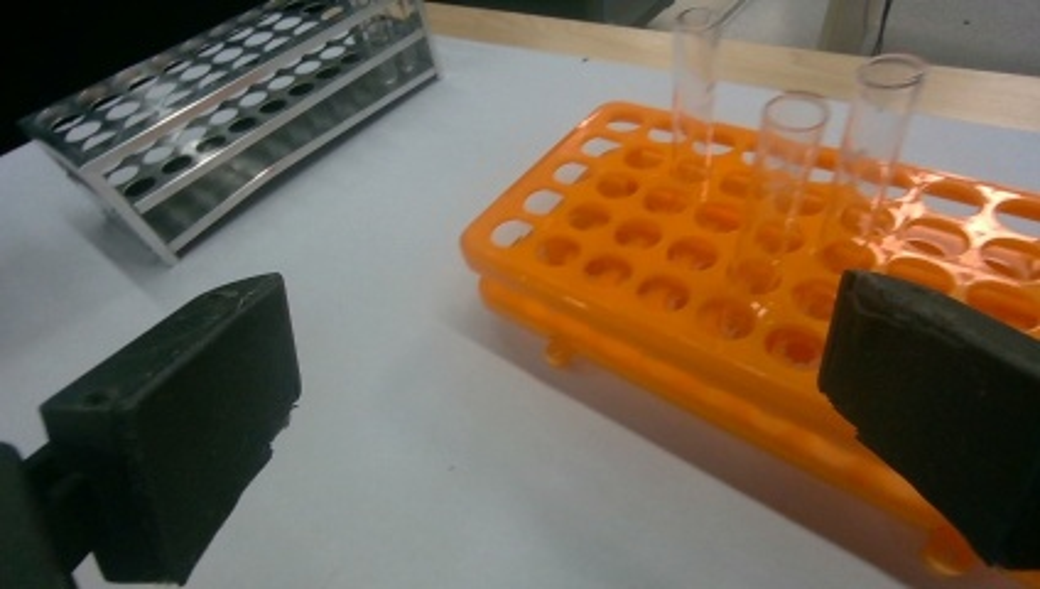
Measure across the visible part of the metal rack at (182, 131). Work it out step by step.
Real span ≈ 23.9 cm
Opposite edges: (93, 193), (425, 27)
Apparent span = √((425 - 93)² + (193 - 27)²) = 371 px
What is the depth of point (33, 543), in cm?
4.6
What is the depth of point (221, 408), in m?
0.068
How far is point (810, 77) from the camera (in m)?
0.383
